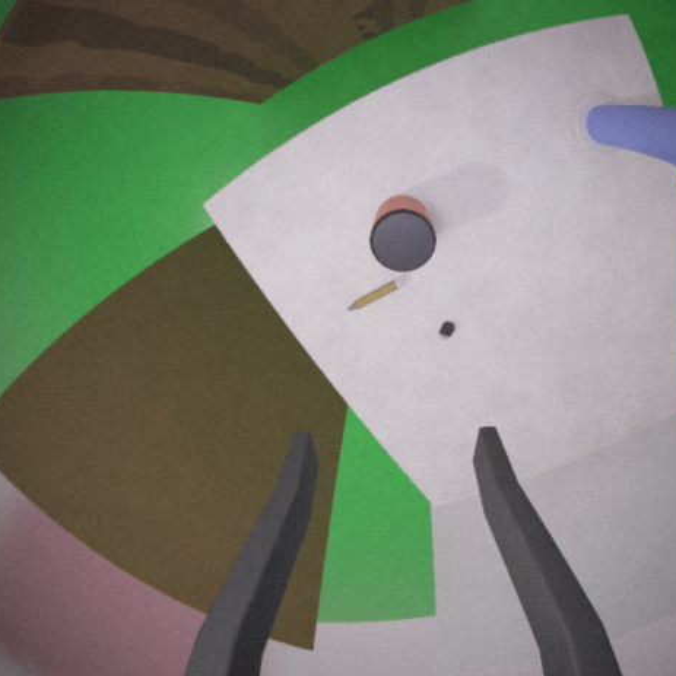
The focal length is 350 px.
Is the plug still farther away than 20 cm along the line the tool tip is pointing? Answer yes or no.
Yes.
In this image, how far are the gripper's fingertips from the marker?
39.1 cm.
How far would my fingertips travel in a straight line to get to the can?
28.0 cm.
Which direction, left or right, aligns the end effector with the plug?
Right.
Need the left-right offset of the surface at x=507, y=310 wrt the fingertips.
18.8 cm right.
